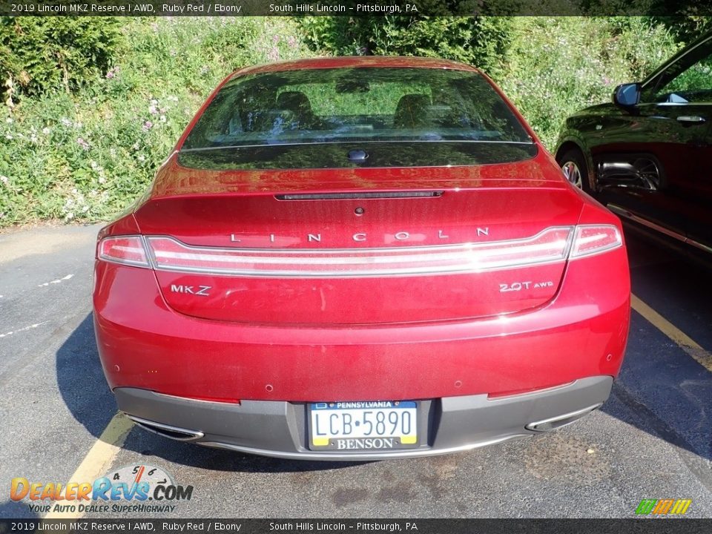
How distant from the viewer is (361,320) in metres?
1.94

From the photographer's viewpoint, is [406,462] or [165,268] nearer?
[165,268]

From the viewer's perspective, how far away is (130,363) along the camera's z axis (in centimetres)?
207

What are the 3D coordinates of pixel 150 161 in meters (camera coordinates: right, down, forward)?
(-2.31, -1.19, 7.15)

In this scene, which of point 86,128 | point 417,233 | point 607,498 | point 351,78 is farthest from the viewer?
point 86,128

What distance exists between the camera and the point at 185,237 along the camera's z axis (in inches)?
78.9

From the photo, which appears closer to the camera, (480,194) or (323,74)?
(480,194)

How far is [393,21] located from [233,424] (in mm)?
8462

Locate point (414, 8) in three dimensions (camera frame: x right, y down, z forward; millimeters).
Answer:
(829, -3682, 9047)

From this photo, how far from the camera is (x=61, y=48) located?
836 cm

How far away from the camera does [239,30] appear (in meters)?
11.1

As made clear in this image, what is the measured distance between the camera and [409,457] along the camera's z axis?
208 cm

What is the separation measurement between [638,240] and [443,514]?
388 cm

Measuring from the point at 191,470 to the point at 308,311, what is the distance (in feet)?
3.56

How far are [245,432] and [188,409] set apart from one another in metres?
0.20

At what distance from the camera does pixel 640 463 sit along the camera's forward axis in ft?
8.46

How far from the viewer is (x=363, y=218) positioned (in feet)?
6.38

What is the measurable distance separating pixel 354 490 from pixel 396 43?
812 cm

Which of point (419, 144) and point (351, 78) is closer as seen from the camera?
point (419, 144)

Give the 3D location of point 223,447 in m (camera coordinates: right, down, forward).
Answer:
(-0.45, 0.61, 2.15)

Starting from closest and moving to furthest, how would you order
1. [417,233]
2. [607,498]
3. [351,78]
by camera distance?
[417,233] < [607,498] < [351,78]

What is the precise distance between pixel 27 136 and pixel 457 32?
5830mm

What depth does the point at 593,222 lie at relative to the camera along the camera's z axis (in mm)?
2107
